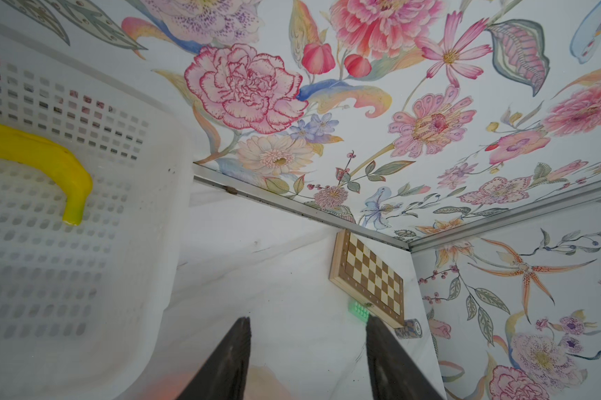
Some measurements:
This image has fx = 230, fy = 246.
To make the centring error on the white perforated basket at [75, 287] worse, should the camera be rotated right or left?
Right

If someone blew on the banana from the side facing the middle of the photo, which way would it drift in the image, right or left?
Left

